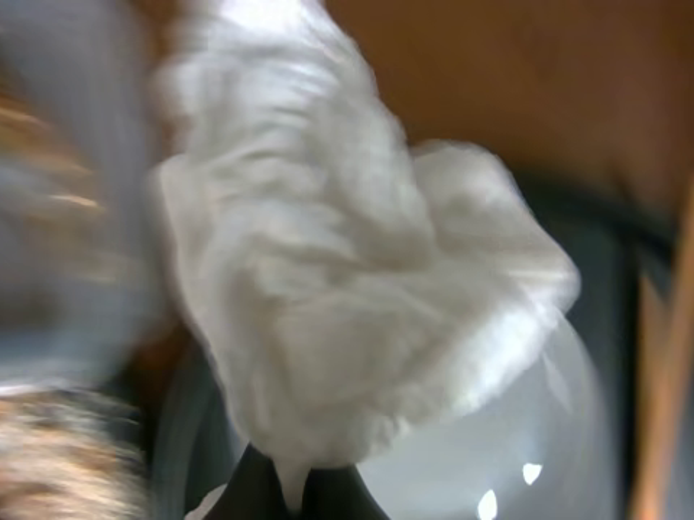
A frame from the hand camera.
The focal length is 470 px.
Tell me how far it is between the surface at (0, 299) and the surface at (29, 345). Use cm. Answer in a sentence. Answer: distance from the surface at (0, 299) to the surface at (29, 345) is roughly 3.0 cm
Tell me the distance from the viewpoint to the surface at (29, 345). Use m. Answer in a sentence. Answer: Looking through the camera, the surface at (29, 345) is about 0.237 m away.
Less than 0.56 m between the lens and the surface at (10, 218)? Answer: Yes.
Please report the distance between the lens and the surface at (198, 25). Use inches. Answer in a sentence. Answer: The surface at (198, 25) has a depth from the camera of 9.3 in.
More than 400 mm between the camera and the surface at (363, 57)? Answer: No.
